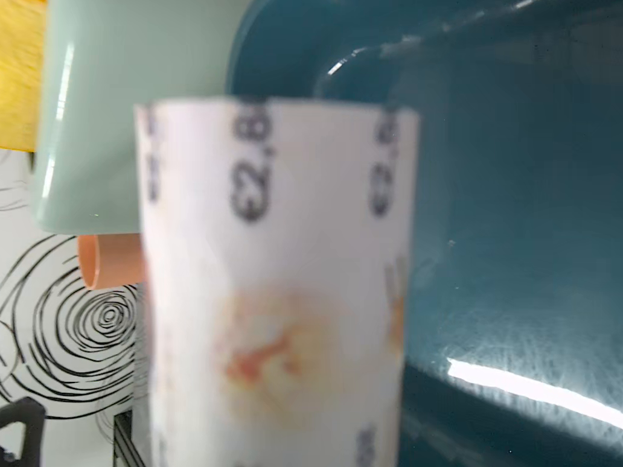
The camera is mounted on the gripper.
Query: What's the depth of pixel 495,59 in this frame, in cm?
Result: ~19.6cm
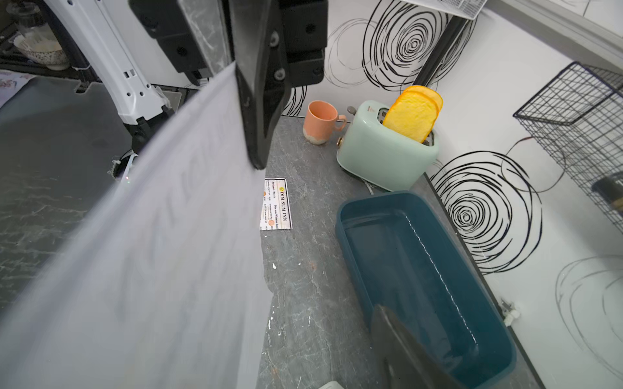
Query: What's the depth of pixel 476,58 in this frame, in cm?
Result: ~63.9cm
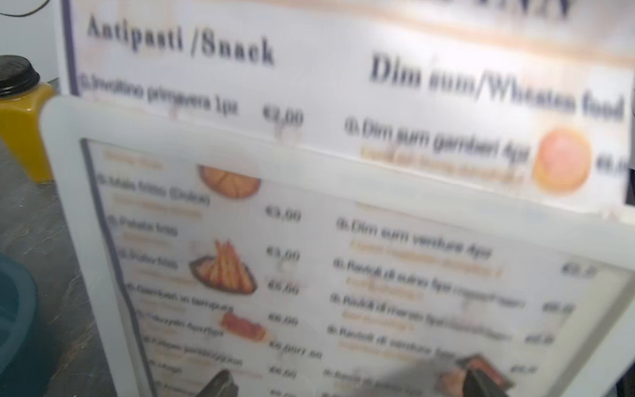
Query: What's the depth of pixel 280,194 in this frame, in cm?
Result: ~8.3cm
